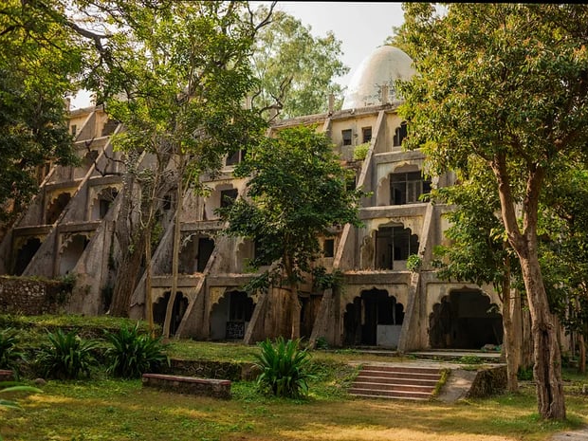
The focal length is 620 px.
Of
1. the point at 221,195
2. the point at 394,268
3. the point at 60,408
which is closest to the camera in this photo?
the point at 60,408

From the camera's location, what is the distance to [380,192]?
2744 centimetres

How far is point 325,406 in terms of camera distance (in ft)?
42.2

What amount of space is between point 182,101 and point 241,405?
37.0 ft

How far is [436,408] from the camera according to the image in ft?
43.9

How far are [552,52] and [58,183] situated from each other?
29.4 meters

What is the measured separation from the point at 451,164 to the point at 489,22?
2.74 metres

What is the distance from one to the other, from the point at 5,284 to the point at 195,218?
958 centimetres

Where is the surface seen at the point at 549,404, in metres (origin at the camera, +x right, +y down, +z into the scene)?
(4.58, 3.30, 11.07)

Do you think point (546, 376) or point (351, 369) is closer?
point (546, 376)

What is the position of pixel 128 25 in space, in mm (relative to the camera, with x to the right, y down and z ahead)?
(-3006, -3551, 11408)

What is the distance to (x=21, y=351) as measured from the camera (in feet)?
44.1

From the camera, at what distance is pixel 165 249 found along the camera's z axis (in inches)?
1153

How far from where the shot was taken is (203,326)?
25638mm

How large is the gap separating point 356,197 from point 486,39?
1066 centimetres

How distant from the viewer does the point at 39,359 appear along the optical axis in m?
13.1

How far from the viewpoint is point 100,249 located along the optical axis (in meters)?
28.6

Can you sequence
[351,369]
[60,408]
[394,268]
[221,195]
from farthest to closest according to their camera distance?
1. [221,195]
2. [394,268]
3. [351,369]
4. [60,408]

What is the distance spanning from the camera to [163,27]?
1842cm

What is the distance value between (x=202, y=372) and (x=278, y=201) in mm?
7058

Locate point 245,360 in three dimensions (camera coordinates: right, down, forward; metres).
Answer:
(-1.23, 3.55, 15.80)

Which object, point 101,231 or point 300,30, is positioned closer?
point 101,231

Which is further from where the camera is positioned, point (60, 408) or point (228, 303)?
point (228, 303)
